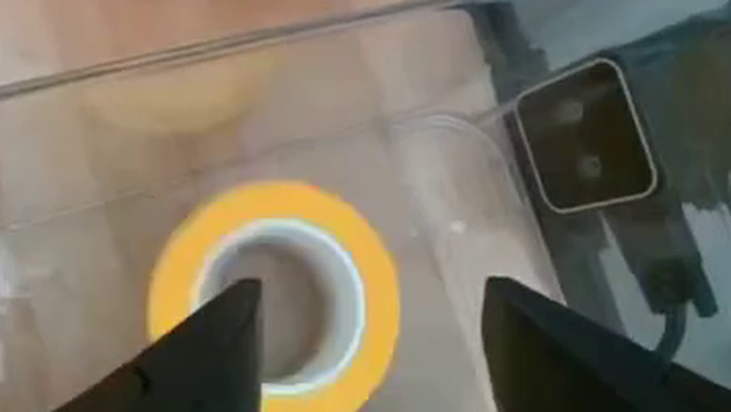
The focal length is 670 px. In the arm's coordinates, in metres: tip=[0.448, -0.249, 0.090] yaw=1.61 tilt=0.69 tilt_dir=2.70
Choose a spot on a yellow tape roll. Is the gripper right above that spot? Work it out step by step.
Yellow tape roll: at (283, 215)
Where the gripper would land: (237, 324)
Offset right in the picture ≈ 0.007 m
Offset up in the picture ≈ 0.028 m
Picture right, in the arm's axes = (cos(yaw), sin(yaw)) = (cos(1.61), sin(1.61)) = (-0.039, 0.999)
Picture up, in the arm's axes = (-sin(yaw), cos(yaw)) = (-0.999, -0.039)
Move = offset right × picture right + offset up × picture up = 0.007 × (-0.039, 0.999) + 0.028 × (-0.999, -0.039) = (-0.028, 0.006) m
Goal = tip + move = (0.448, -0.249) + (-0.028, 0.006) = (0.420, -0.243) m
Length of the move = √((-0.028)² + 0.006²) = 0.029 m
Lined up (within 0.02 m)? 0.029 ≥ 0.02, so no
